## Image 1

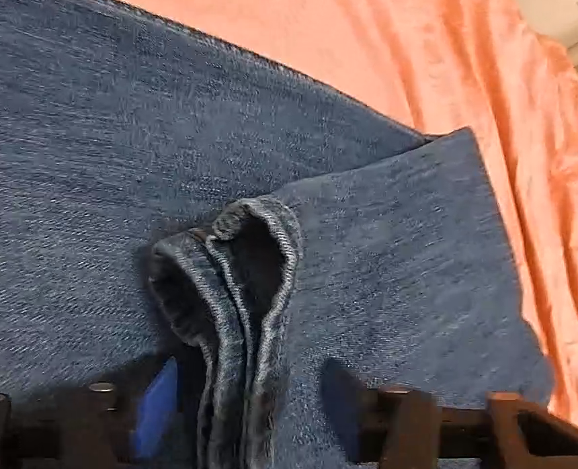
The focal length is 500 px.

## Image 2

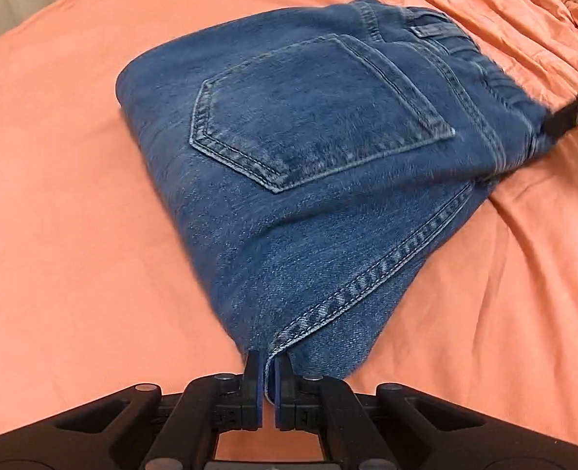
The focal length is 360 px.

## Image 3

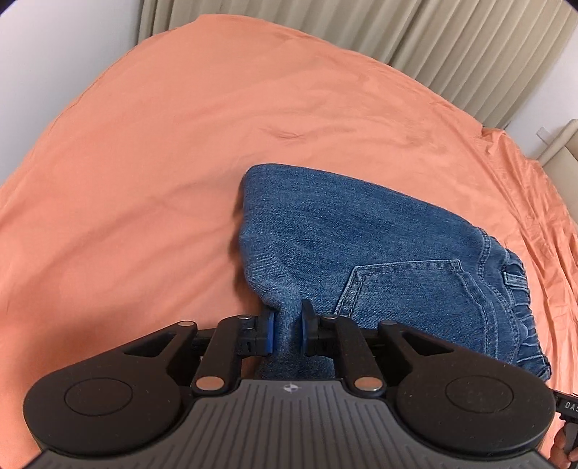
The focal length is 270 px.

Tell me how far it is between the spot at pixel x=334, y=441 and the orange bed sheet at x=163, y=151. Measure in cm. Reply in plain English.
Around 23.7 centimeters.

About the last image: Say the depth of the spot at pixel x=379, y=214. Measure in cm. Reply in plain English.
19.8 centimeters, roughly.

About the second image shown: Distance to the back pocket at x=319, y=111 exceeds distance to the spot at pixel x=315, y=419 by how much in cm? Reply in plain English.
That's about 9.1 centimeters.

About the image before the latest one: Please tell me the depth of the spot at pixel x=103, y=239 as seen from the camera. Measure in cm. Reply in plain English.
Looks like 19.7 centimeters.

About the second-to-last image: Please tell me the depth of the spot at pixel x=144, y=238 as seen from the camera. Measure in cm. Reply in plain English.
19.5 centimeters, roughly.

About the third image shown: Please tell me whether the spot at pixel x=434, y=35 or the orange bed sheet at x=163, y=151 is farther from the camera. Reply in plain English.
The spot at pixel x=434, y=35 is further.

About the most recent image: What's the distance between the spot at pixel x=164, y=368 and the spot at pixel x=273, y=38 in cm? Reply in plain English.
Around 66.2 centimeters, point to point.

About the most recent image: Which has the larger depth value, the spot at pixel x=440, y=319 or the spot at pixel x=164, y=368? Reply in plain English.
The spot at pixel x=440, y=319 is the farther one.

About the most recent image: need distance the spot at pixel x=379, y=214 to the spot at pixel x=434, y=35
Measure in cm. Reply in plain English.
I get 146.0 centimeters.

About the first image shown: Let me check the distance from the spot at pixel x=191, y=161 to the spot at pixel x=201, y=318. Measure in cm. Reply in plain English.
Straight line: 5.6 centimeters.

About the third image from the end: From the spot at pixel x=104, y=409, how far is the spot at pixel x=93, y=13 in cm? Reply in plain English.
Roughly 13.8 centimeters in a straight line.

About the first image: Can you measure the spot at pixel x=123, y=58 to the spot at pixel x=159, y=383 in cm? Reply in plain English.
I'd say 11.3 centimeters.

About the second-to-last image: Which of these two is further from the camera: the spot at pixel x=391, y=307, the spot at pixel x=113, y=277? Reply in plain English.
The spot at pixel x=113, y=277 is further away.

